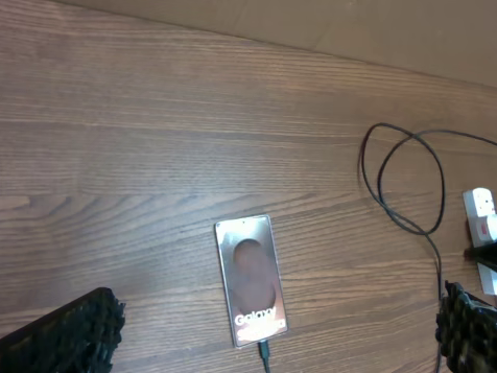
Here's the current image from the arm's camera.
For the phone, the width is 8cm.
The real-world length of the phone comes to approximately 16cm.
